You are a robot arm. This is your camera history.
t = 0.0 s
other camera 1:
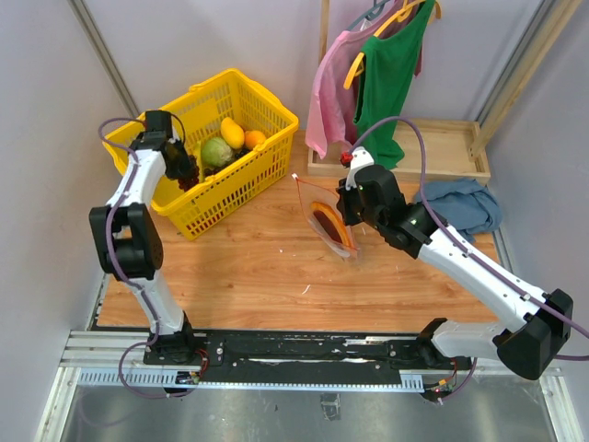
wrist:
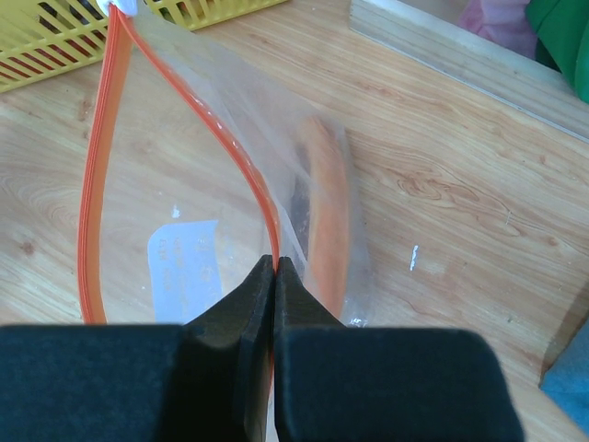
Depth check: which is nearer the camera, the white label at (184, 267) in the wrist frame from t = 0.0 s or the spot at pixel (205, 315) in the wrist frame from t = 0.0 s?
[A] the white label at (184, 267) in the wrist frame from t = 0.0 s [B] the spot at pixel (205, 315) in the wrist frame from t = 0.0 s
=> B
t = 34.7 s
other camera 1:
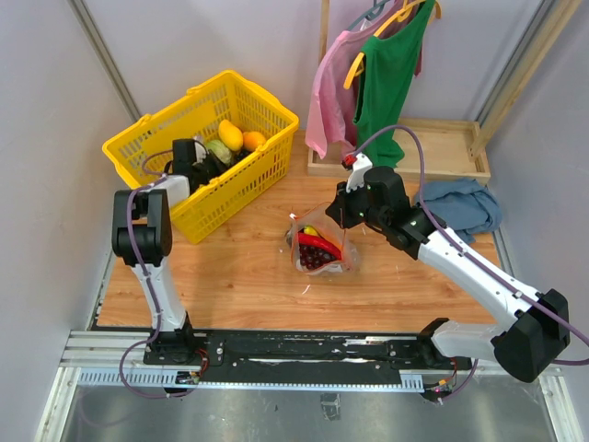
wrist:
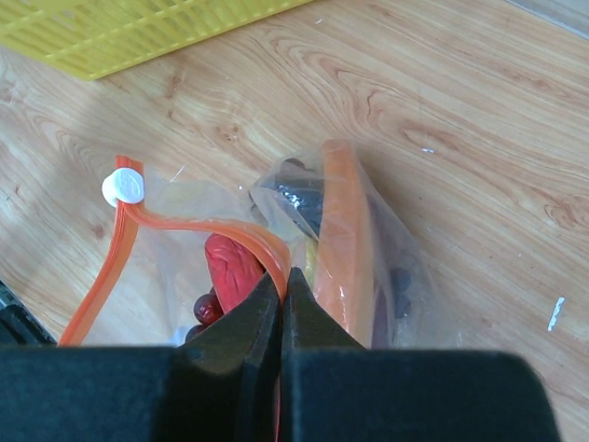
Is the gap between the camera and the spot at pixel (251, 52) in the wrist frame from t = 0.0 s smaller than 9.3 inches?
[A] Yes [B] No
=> B
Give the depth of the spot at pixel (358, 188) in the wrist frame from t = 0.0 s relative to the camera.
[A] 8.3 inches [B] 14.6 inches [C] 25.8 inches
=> B
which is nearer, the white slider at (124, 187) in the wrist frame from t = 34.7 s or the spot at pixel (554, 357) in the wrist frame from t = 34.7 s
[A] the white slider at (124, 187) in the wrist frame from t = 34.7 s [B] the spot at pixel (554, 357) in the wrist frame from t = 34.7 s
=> A
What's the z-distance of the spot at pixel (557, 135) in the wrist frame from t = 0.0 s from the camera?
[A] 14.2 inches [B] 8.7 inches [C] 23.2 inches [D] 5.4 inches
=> A
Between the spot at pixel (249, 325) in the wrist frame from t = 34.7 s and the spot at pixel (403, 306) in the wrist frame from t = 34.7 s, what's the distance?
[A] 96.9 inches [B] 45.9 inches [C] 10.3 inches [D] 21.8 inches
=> C
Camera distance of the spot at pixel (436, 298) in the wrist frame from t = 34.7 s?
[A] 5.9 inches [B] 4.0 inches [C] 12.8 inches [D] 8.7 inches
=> C
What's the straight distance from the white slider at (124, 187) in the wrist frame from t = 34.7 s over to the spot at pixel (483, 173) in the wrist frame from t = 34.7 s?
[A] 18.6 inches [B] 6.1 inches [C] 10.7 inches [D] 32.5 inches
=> C
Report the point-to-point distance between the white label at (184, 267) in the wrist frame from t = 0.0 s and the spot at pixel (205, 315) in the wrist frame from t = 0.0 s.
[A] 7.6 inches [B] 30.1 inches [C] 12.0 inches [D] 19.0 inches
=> C
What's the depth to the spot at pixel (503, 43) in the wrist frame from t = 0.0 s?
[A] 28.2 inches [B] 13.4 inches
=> B
